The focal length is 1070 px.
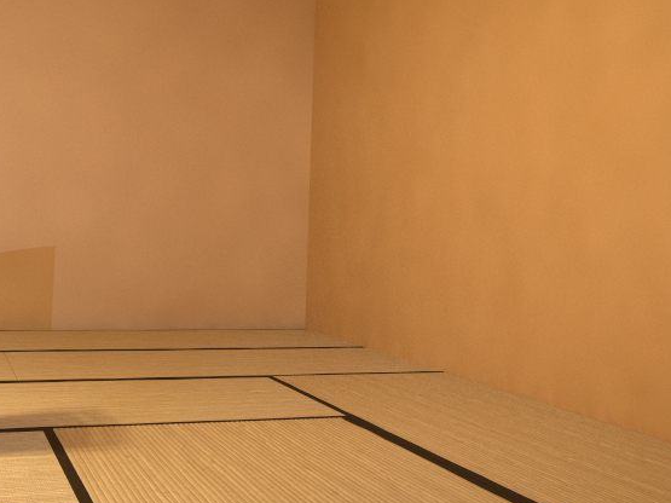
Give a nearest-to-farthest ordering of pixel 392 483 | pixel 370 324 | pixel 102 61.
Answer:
pixel 392 483, pixel 370 324, pixel 102 61

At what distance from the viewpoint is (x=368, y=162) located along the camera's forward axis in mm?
5693

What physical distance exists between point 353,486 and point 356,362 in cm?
244

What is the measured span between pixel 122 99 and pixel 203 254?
1.01 m

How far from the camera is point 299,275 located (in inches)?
259

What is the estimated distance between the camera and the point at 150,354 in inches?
200

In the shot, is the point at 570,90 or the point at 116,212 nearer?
the point at 570,90

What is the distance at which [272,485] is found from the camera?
259 cm

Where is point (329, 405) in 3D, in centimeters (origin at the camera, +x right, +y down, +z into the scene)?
(-2, 54, 378)

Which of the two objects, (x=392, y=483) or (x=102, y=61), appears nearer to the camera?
(x=392, y=483)

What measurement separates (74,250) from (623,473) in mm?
4026

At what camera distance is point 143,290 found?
6257 mm

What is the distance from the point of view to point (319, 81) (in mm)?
6454

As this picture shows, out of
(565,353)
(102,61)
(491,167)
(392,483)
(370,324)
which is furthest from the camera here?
(102,61)

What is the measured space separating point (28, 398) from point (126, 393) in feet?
1.14

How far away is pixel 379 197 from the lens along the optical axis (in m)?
5.54

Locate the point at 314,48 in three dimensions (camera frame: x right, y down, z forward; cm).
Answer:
(-12, -124, 655)

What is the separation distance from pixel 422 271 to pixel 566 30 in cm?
151

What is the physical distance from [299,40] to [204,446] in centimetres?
395

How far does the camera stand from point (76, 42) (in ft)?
20.0

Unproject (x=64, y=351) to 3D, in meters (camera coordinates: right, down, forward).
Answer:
(-1.28, 0.47, 5.13)

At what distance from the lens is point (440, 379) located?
4551 mm

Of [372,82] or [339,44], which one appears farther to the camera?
[339,44]
